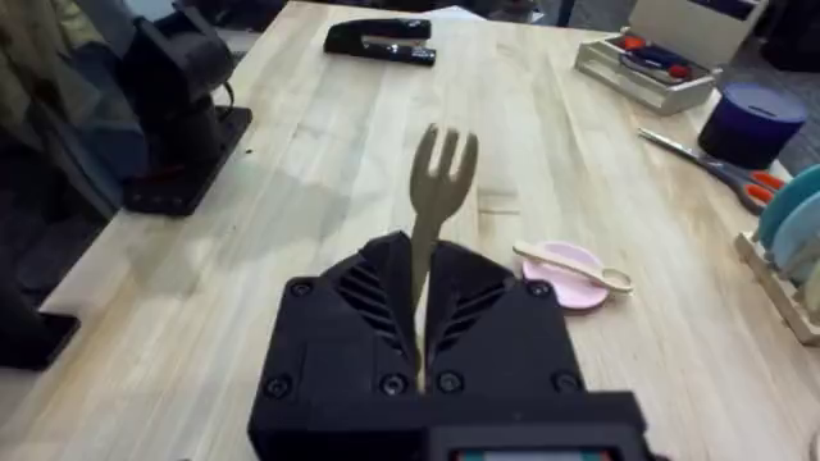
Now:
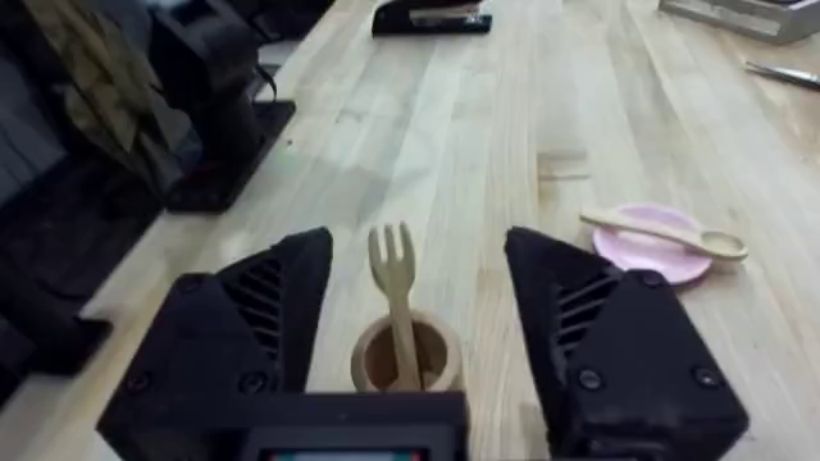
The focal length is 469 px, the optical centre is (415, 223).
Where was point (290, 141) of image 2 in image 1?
[249, 150]
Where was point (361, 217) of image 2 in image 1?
[325, 232]
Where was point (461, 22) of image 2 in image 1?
[409, 53]
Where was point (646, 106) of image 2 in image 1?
[563, 156]
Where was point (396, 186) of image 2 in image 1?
[355, 206]
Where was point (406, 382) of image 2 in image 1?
hidden
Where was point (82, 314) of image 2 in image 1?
[43, 308]
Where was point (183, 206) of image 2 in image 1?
[144, 208]
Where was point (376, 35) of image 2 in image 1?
[328, 52]
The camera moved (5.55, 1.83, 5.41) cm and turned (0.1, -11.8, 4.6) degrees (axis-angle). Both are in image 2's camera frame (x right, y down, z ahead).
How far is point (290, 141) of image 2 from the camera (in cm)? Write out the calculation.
Same point in image 1: (249, 150)
Lens distortion: small
With the camera's turn undone = (249, 150) rotated by (-0.1, 11.8, -4.6) degrees = (347, 164)
Shift in x = 347 - 290 = 57 px
Pixels from centre = 347 - 415 = -68 px
Depth = (focal length * move right - pixels from centre * move ahead) / shift = (469 * 5.55 - (-68) * 5.41) / 57 = (2602.95 - (-367.88)) / 57 = 2970.83 / 57 = 52.1 cm
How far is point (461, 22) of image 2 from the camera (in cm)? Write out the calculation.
Same point in image 1: (409, 53)
Lens distortion: small
With the camera's turn undone = (409, 53) rotated by (-0.1, 11.8, -4.6) degrees = (493, 48)
Shift in x = 493 - 461 = 32 px
Pixels from centre = 493 - 415 = 78 px
Depth = (focal length * move right - pixels from centre * move ahead) / shift = (469 * 5.55 - 78 * 5.41) / 32 = (2602.95 - 421.98) / 32 = 2180.97 / 32 = 68.2 cm
